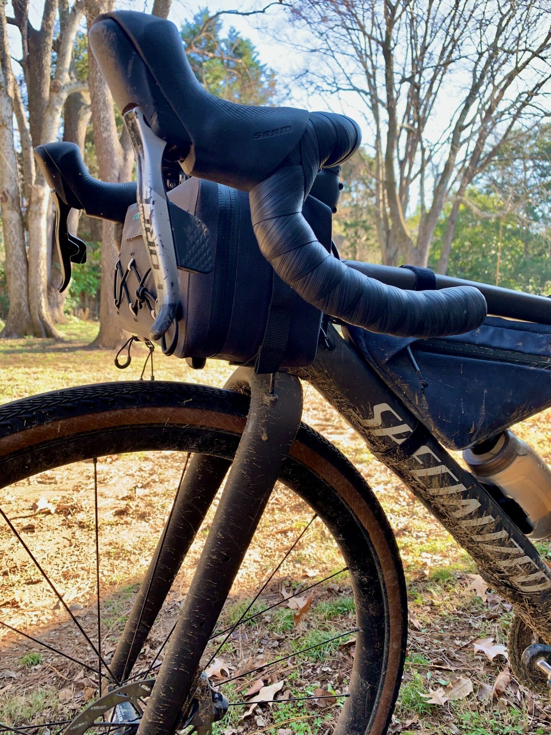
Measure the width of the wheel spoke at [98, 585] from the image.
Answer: 0.2 centimetres
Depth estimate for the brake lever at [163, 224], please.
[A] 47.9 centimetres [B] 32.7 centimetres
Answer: A
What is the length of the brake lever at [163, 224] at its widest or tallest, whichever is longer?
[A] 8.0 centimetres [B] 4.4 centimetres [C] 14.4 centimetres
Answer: C
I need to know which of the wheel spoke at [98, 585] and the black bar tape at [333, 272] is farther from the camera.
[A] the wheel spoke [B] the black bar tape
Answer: A
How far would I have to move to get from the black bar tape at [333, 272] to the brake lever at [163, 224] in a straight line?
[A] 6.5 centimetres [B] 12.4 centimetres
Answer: B
